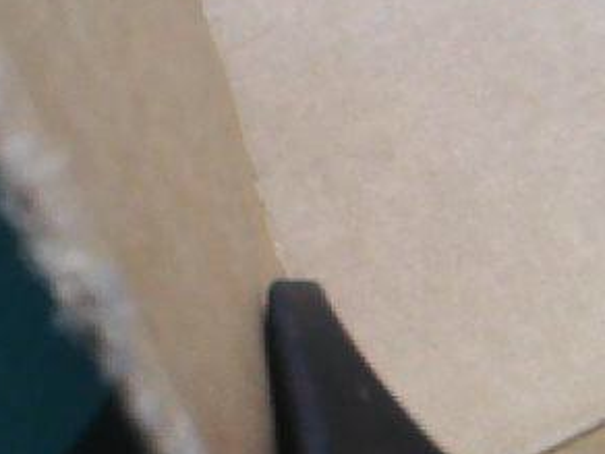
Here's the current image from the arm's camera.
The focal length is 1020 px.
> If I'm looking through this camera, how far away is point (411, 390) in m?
0.211
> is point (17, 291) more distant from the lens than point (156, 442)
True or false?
True
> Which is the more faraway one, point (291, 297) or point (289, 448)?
point (291, 297)
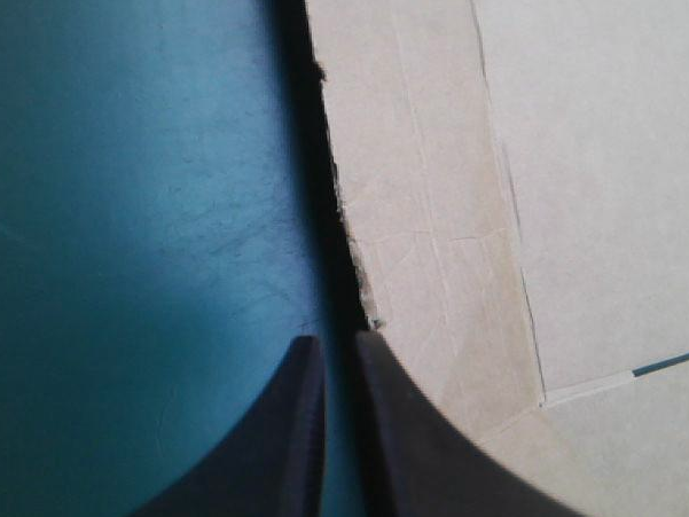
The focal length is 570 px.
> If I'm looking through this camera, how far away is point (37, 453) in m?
0.204
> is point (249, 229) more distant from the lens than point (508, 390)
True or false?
False
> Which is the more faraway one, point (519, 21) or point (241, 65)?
point (519, 21)
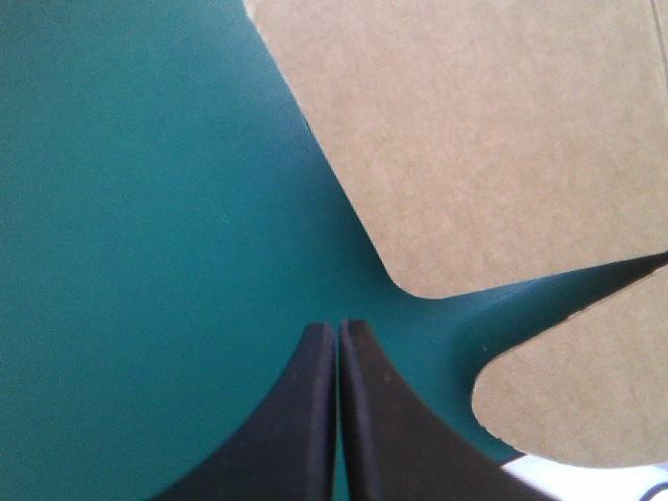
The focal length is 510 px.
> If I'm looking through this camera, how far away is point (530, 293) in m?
0.208
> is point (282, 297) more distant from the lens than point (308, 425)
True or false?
True
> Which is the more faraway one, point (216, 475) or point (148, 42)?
point (148, 42)
